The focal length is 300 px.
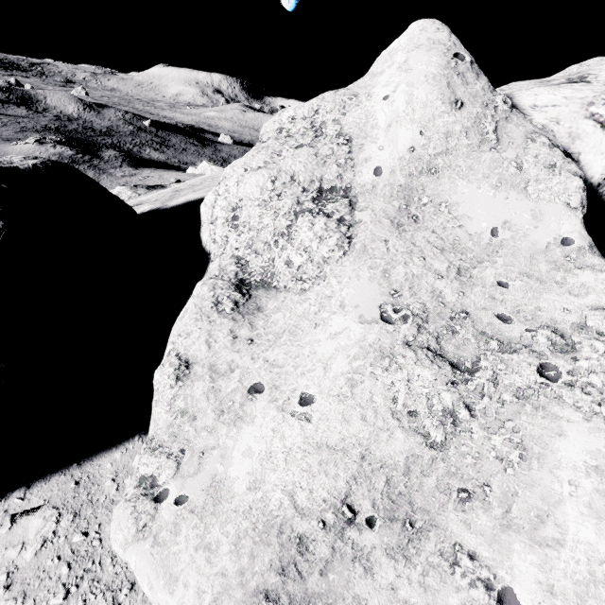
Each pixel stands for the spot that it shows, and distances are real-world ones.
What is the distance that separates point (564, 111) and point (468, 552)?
3748 millimetres

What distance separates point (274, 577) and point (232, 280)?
1.71 meters

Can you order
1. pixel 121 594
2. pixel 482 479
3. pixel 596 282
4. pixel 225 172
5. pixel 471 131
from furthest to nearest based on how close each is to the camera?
pixel 225 172 → pixel 471 131 → pixel 596 282 → pixel 121 594 → pixel 482 479

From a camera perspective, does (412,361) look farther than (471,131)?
No

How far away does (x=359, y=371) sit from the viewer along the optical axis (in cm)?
167

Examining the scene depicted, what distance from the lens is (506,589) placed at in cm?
112

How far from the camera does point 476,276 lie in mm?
2008

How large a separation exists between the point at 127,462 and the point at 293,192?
2.33 meters

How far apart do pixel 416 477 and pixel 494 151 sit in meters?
2.21

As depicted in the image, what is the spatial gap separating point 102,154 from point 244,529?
60.1 m

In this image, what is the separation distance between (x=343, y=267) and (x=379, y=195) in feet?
2.15

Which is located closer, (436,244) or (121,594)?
(121,594)

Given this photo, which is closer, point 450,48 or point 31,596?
point 31,596

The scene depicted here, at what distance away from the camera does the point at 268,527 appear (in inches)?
50.3

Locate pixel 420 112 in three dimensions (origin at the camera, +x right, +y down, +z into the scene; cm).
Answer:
(84, -135, 216)

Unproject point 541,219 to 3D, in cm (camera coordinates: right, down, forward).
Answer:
(160, -55, 203)

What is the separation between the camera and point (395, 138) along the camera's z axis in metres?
2.21

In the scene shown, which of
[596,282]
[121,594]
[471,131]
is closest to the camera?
[121,594]

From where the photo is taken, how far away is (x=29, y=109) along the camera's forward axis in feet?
248

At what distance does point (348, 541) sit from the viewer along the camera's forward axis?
1.25 m

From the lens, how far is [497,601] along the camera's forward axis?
112 cm

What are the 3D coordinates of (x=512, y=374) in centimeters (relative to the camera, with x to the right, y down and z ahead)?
(107, 37, 154)

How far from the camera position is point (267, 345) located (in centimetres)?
194
